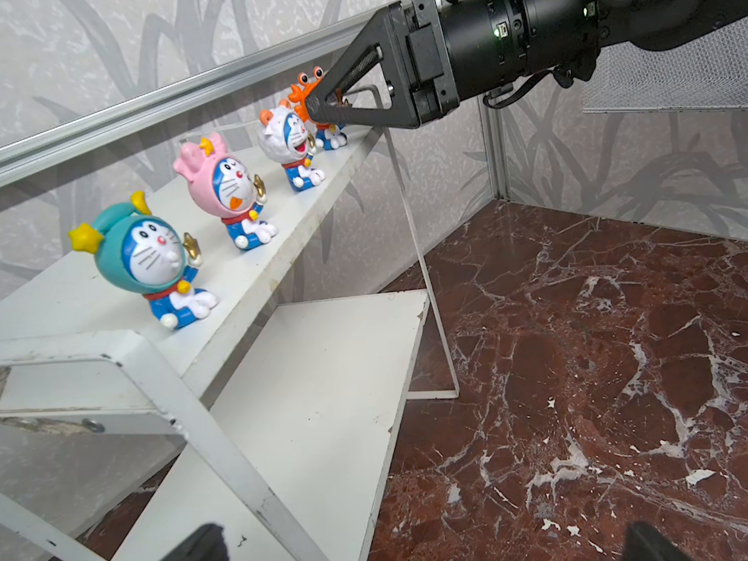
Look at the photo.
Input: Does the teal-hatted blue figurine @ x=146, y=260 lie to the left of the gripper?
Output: Yes
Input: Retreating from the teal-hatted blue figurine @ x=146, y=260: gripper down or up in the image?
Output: Down
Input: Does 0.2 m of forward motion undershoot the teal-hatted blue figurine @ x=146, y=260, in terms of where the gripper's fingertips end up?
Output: No
